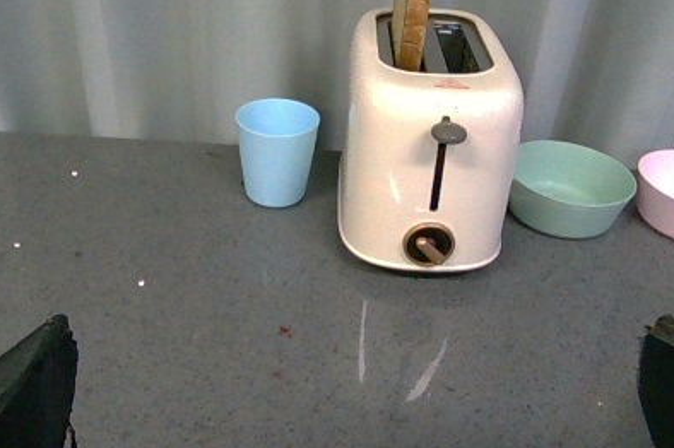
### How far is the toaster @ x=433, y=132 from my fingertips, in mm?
375 millimeters

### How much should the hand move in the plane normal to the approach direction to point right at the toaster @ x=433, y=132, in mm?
right 86 millimeters; down 123 millimeters

